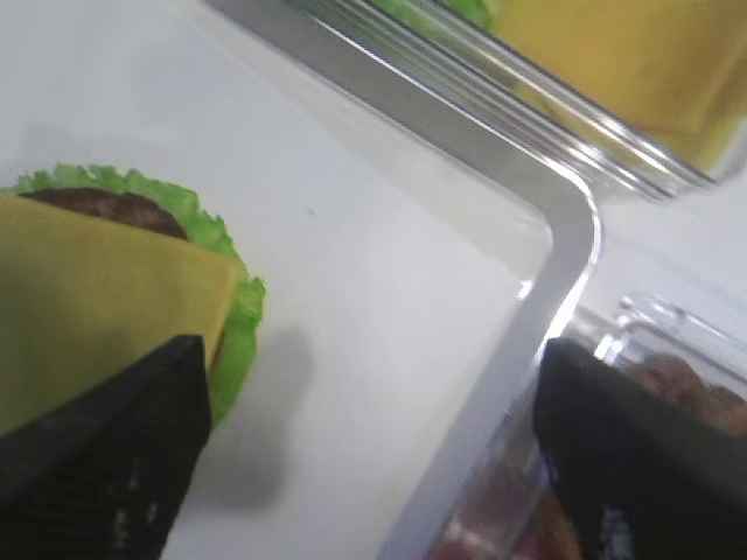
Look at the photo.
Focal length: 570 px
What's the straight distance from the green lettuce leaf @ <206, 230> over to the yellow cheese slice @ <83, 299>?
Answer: The vector from the green lettuce leaf @ <206, 230> to the yellow cheese slice @ <83, 299> has a length of 4.6cm.
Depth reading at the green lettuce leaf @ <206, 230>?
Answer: The range from the camera to the green lettuce leaf @ <206, 230> is 20.8cm.
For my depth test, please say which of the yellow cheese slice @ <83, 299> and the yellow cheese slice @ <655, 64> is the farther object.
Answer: Of the yellow cheese slice @ <83, 299> and the yellow cheese slice @ <655, 64>, the more remote from the camera is the yellow cheese slice @ <655, 64>.
